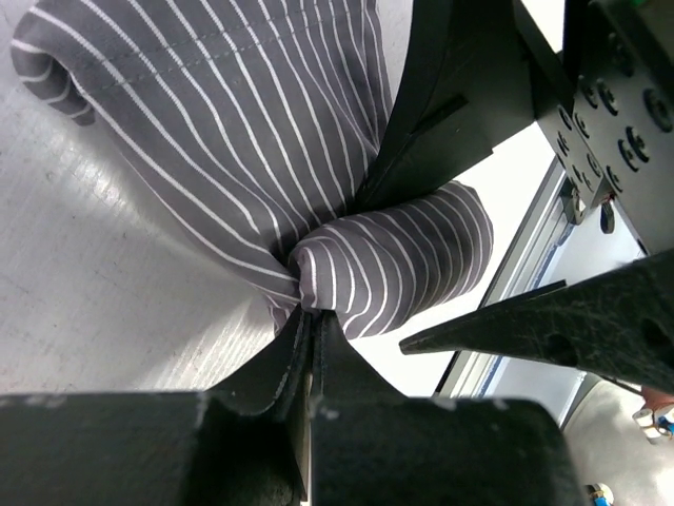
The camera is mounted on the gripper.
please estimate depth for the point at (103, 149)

Approx. 107 millimetres

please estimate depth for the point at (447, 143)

Approx. 144 millimetres

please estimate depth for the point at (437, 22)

Approx. 102 millimetres

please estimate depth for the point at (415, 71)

Approx. 119 millimetres

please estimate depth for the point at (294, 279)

Approx. 134 millimetres

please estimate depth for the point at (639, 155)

Approx. 89 millimetres

